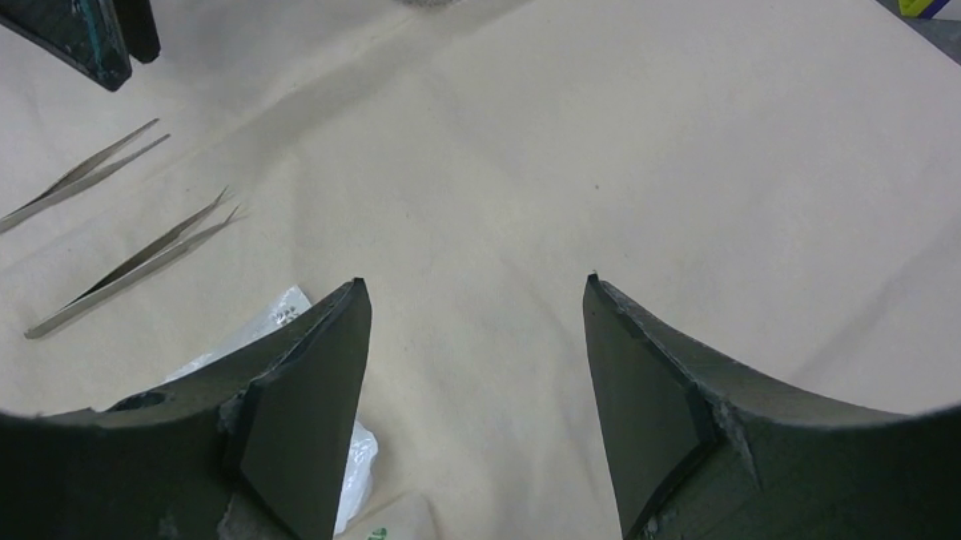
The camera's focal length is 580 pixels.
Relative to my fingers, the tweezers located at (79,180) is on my left.
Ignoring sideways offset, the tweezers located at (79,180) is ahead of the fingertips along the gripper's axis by 14 centimetres.
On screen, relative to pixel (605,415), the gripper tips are higher.
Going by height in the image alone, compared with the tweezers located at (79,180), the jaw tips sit lower.
